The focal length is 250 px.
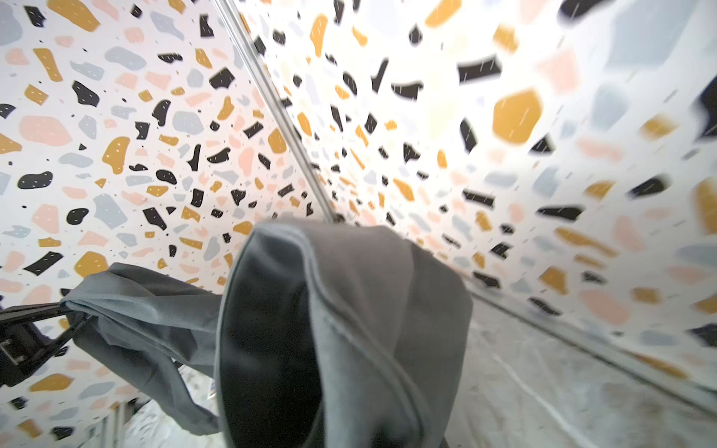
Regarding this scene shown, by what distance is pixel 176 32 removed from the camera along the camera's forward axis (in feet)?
1.756

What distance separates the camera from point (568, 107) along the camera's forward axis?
0.259 meters

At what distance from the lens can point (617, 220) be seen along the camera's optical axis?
0.945ft

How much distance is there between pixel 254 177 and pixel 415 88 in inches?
19.85

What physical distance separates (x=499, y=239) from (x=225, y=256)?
0.676 metres

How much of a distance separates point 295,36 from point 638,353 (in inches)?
29.21

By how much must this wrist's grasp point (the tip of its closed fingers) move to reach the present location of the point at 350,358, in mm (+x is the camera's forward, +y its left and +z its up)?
(-18, 0, 11)

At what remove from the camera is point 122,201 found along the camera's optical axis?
55.4 centimetres

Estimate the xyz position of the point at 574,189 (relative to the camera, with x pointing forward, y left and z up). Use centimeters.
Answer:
(30.1, -26.5, 3.6)

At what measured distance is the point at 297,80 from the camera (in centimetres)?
56.4

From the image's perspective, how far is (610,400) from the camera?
1.081ft

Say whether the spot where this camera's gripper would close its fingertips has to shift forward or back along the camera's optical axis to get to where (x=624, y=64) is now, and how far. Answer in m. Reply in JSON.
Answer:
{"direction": "forward", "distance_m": 0.120}

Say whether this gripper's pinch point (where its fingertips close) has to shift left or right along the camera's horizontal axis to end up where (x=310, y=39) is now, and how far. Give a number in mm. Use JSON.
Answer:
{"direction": "left", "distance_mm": 78}

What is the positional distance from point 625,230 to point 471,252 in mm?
233

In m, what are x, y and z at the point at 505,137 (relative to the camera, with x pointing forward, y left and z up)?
(0.321, -0.195, 0.102)

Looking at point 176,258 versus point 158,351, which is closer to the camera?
point 158,351

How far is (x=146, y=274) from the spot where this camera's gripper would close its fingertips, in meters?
0.310

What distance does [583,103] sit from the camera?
0.248 meters

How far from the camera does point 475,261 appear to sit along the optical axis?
51.0 cm

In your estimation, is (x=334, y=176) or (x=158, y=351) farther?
(x=334, y=176)

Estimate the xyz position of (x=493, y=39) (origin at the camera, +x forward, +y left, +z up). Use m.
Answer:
(0.269, -0.150, 0.184)

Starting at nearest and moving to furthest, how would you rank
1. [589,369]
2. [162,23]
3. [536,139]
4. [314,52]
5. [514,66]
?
[514,66] → [536,139] → [589,369] → [314,52] → [162,23]

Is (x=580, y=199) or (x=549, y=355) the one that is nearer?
(x=580, y=199)

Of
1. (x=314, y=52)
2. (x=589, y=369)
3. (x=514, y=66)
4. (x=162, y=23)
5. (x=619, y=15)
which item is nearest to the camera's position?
(x=619, y=15)

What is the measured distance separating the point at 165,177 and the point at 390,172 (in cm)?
52.4

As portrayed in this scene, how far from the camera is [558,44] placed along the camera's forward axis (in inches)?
9.32

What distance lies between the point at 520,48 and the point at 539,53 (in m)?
0.019
